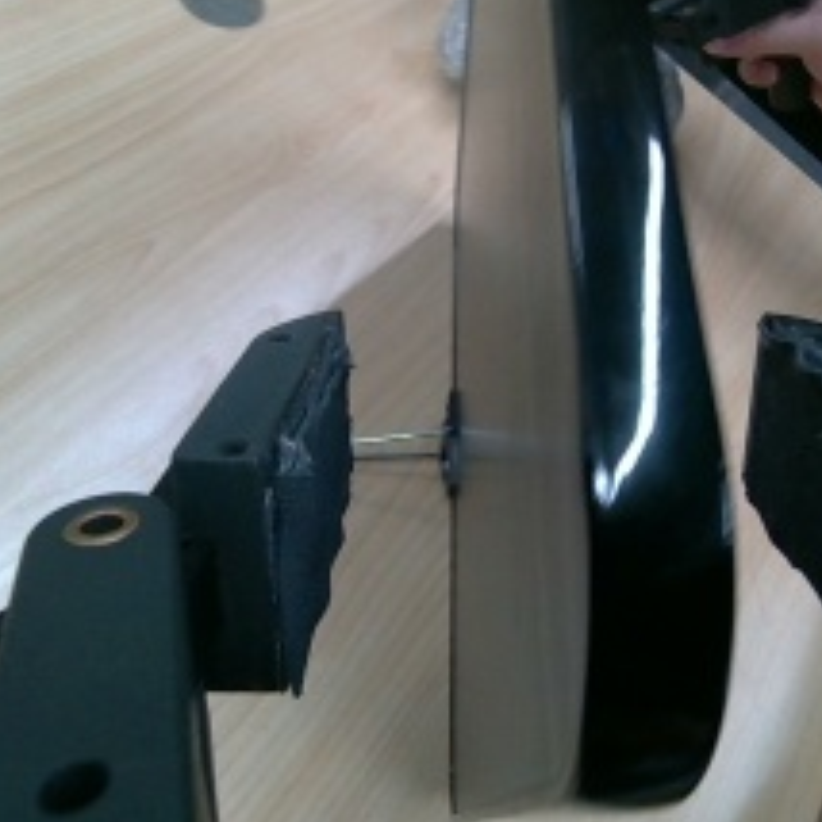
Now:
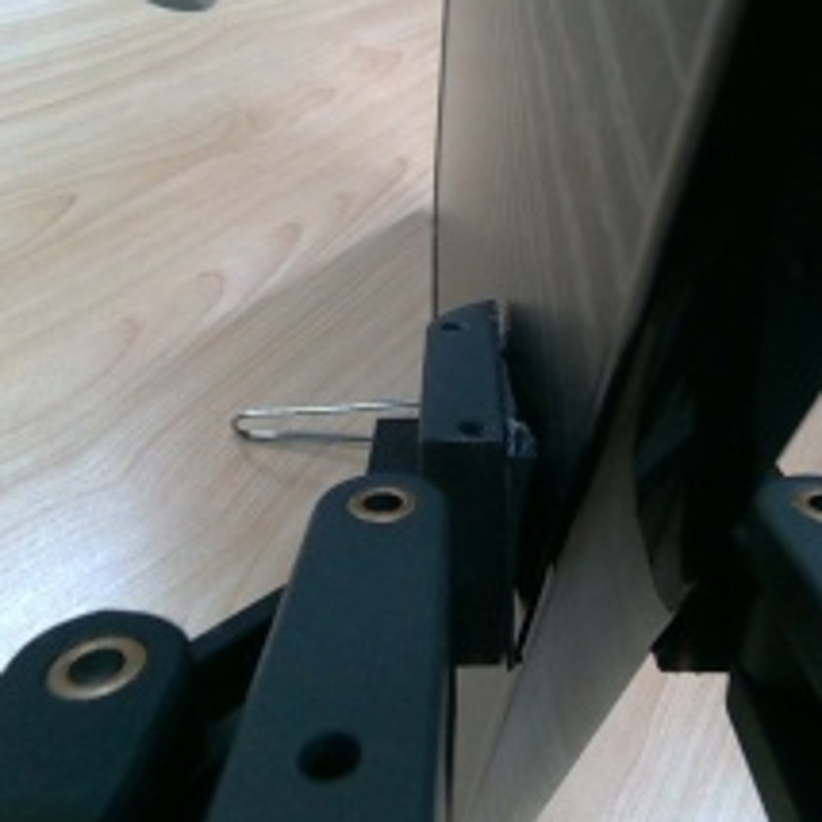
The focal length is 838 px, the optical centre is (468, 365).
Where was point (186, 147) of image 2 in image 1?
[243, 181]
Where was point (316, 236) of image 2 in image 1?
[358, 263]
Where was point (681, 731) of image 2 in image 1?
hidden
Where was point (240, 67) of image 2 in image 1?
[287, 86]
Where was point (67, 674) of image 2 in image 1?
on the gripper
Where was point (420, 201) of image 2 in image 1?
[450, 218]
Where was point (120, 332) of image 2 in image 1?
[199, 371]
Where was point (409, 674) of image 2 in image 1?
on the gripper
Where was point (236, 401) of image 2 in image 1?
hidden
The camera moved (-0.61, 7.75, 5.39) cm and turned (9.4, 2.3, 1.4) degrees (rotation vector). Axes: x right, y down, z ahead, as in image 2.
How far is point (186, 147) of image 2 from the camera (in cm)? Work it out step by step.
In image 1: (243, 181)
Lens distortion: small
Corrected for the turn = (243, 181) rotated by (-9.4, -2.3, -1.4) degrees = (209, 326)
Disparity in y = 326 - 147 = 179 px
Pixels from centre = 326 - 365 = -39 px
Depth = (focal length × move down - pixels from centre × move ahead) / disparity = (838 × 7.75 - (-39) × 5.39) / 179 = (6494.5 - (-210.21)) / 179 = 6704.71 / 179 = 37.5 cm
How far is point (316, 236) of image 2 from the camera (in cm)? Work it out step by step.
In image 1: (358, 263)
Lens distortion: small
Corrected for the turn = (358, 263) rotated by (-9.4, -2.3, -1.4) degrees = (324, 404)
Disparity in y = 404 - 236 = 168 px
Pixels from centre = 404 - 365 = 39 px
Depth = (focal length × move down - pixels from centre × move ahead) / disparity = (838 × 7.75 - 39 × 5.39) / 168 = (6494.5 - 210.21) / 168 = 6284.29 / 168 = 37.4 cm
